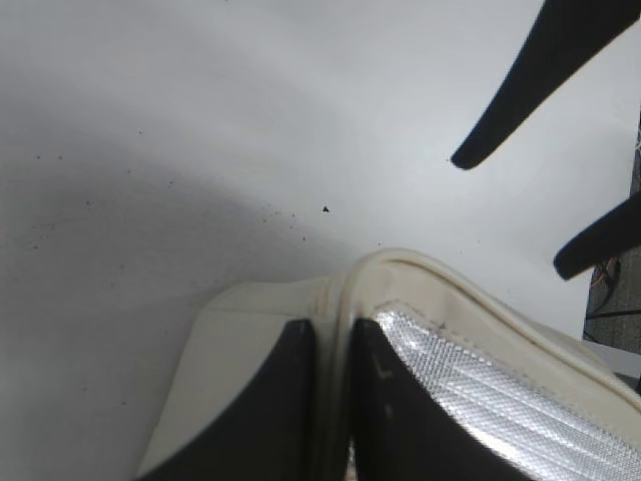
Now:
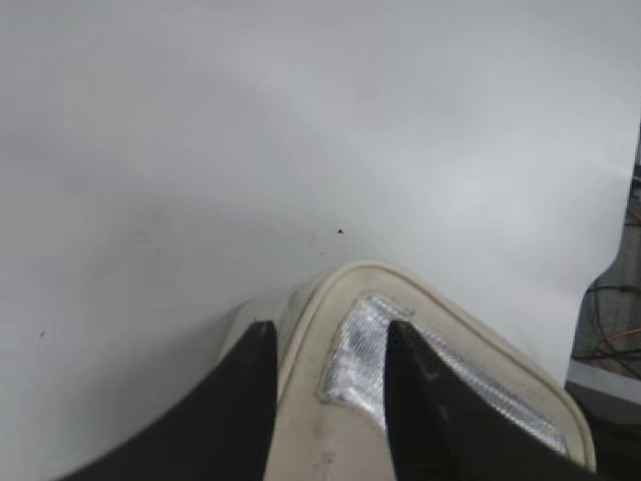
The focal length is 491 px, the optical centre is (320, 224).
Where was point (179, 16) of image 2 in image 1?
out of view
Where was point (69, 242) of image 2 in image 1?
out of view
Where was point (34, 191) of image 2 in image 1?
out of view
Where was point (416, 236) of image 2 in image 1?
[414, 212]
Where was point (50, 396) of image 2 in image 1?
out of view
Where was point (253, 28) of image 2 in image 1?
out of view
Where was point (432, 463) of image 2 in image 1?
on the gripper
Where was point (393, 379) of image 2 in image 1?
on the gripper
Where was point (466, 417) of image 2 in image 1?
on the gripper
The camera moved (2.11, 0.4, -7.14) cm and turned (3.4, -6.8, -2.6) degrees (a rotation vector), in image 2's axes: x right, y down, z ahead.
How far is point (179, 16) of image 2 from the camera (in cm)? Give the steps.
Match in image 1: out of view, so can't triangulate
Depth by eye ≈ 34.5 cm
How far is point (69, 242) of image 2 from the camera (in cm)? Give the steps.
Match in image 1: out of view, so can't triangulate
Depth by eye ≈ 29.7 cm
